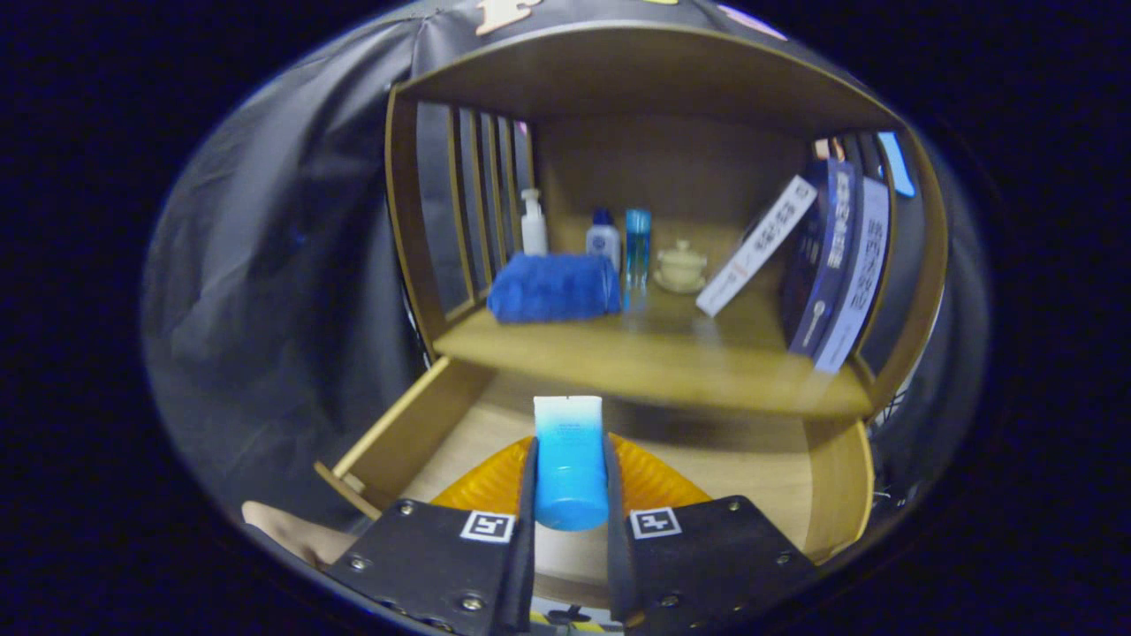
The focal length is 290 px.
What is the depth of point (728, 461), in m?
0.285
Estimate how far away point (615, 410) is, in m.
0.380
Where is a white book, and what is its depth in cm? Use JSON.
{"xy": [799, 195], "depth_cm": 21.8}
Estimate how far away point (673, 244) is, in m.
0.483
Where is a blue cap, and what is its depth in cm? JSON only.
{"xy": [638, 217], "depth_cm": 39.5}
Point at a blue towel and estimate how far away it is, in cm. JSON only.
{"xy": [551, 288], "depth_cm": 33.8}
